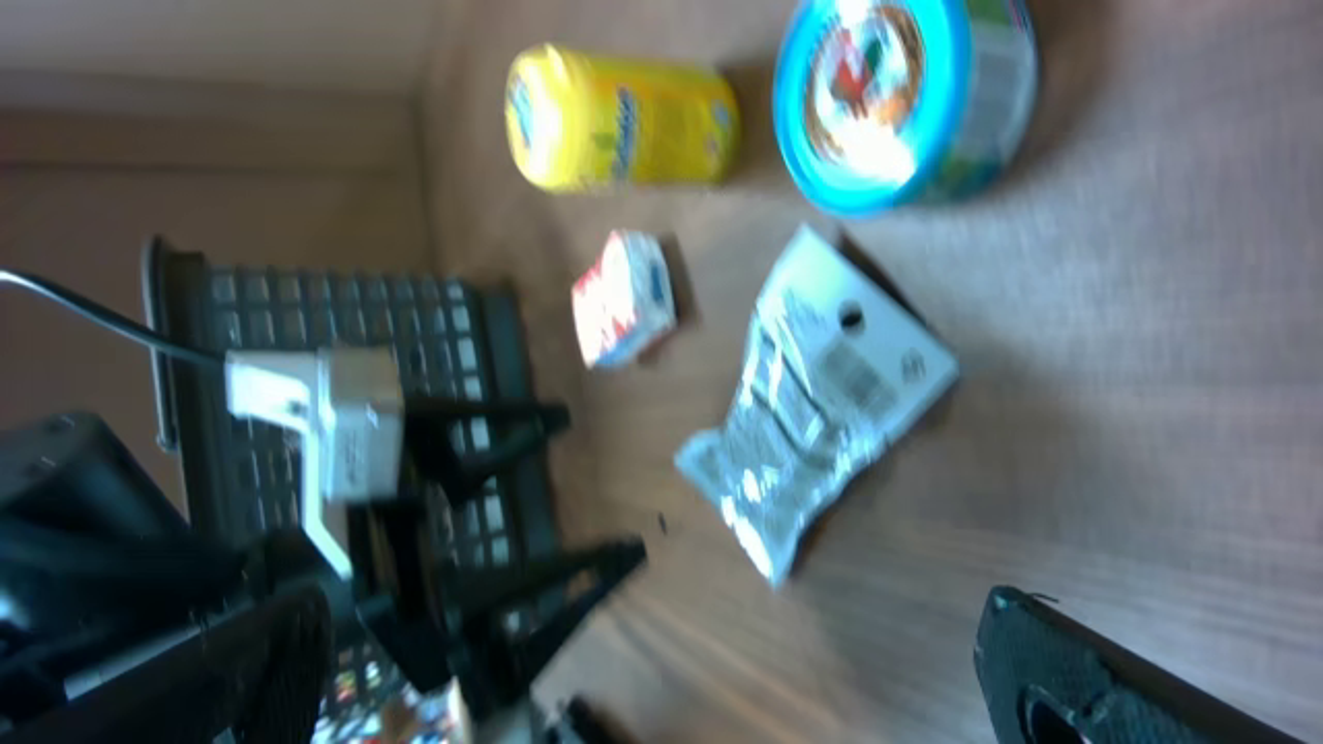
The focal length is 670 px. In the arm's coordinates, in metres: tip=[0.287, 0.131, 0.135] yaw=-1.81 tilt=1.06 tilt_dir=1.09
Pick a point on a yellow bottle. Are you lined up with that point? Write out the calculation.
Yellow bottle: at (612, 120)
Where the gripper would land, going straight down: (1168, 450)
Offset right in the image ≈ -0.179 m
Offset up in the image ≈ 0.094 m
Image right, in the arm's axes = (cos(yaw), sin(yaw)) = (cos(-1.81), sin(-1.81)) = (-0.237, -0.972)
Image up, in the arm's axes = (-sin(yaw), cos(yaw)) = (0.972, -0.237)
Move = offset right × image right + offset up × image up = -0.179 × (-0.237, -0.972) + 0.094 × (0.972, -0.237) = (0.134, 0.152) m
Target = tip + move = (0.287, 0.131) + (0.134, 0.152) = (0.421, 0.283) m
Distance to move = √(0.134² + 0.152²) = 0.203 m
Lined up (within 0.02 m)? 0.203 ≥ 0.02, so no
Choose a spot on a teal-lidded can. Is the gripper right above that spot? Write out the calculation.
Teal-lidded can: at (906, 73)
Where the gripper would land, going straight down: (1168, 450)
Offset right in the image ≈ -0.062 m
Offset up in the image ≈ 0.095 m
Image right, in the arm's axes = (cos(yaw), sin(yaw)) = (cos(-1.81), sin(-1.81)) = (-0.237, -0.972)
Image up, in the arm's axes = (-sin(yaw), cos(yaw)) = (0.972, -0.237)
Move = offset right × image right + offset up × image up = -0.062 × (-0.237, -0.972) + 0.095 × (0.972, -0.237) = (0.107, 0.038) m
Target = tip + move = (0.287, 0.131) + (0.107, 0.038) = (0.394, 0.169) m
Distance to move = √(0.107² + 0.038²) = 0.114 m
Lined up (within 0.02 m)? 0.114 ≥ 0.02, so no
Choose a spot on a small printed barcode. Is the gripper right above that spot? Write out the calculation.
Small printed barcode: at (842, 368)
Where the gripper would land, going straight down: (1168, 450)
Offset right in the image ≈ -0.099 m
Offset up in the image ≈ 0.004 m
Image right, in the arm's axes = (cos(yaw), sin(yaw)) = (cos(-1.81), sin(-1.81)) = (-0.237, -0.972)
Image up, in the arm's axes = (-sin(yaw), cos(yaw)) = (0.972, -0.237)
Move = offset right × image right + offset up × image up = -0.099 × (-0.237, -0.972) + 0.004 × (0.972, -0.237) = (0.027, 0.095) m
Target = tip + move = (0.287, 0.131) + (0.027, 0.095) = (0.314, 0.226) m
Distance to move = √(0.027² + 0.095²) = 0.099 m
Lined up (within 0.02 m)? 0.099 ≥ 0.02, so no
